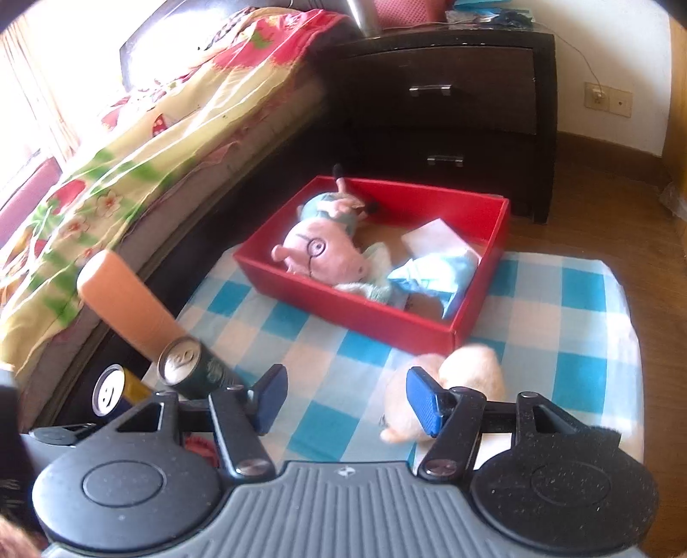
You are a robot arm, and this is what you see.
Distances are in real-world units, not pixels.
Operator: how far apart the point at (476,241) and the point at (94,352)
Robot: Around 0.589m, point to point.
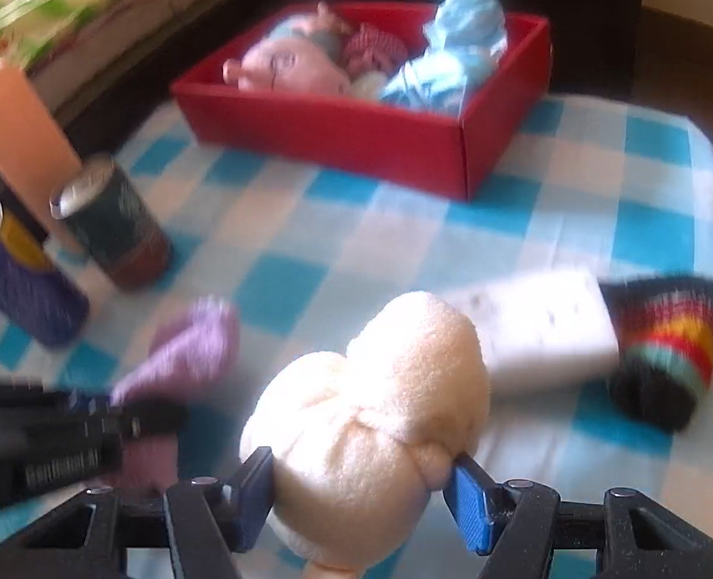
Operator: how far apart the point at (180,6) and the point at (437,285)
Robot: Around 0.559m, point to point.
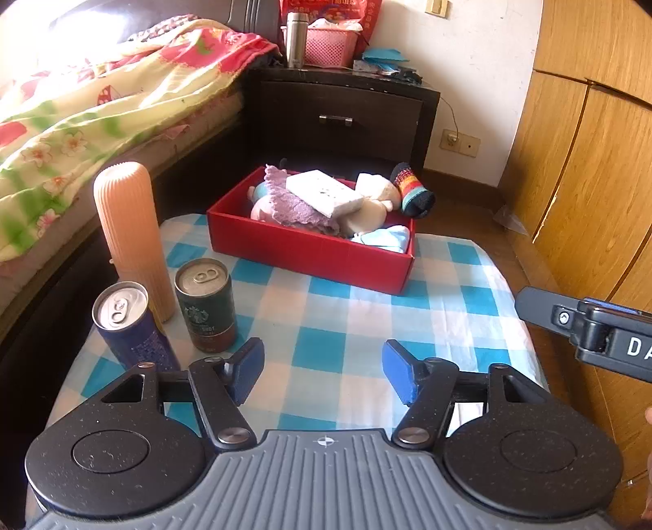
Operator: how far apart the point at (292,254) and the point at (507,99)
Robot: Around 1.208m, point to point.
